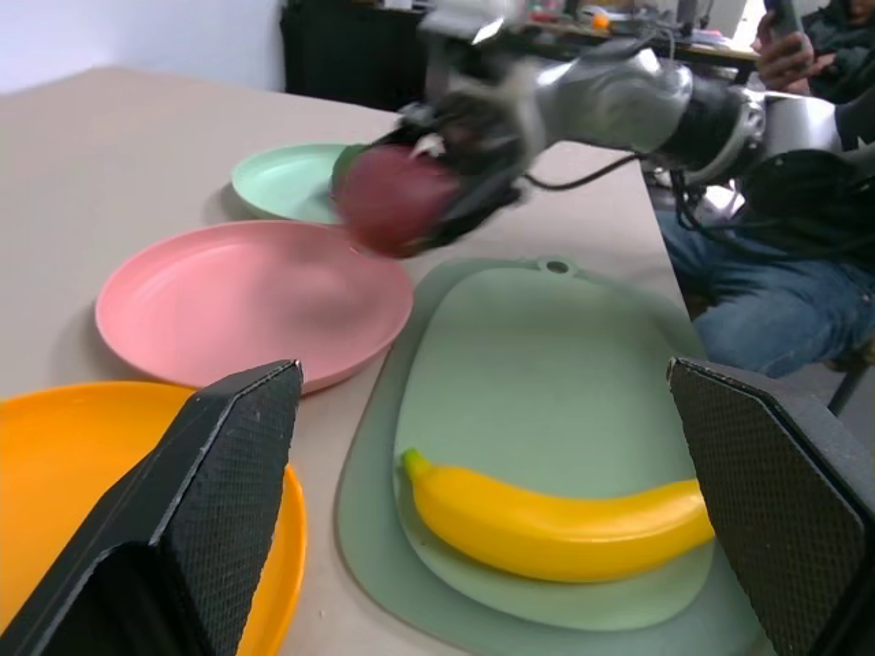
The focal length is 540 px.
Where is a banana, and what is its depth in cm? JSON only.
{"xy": [527, 533], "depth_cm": 22.3}
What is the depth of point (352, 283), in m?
0.39
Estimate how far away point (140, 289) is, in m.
0.36
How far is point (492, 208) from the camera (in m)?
0.30
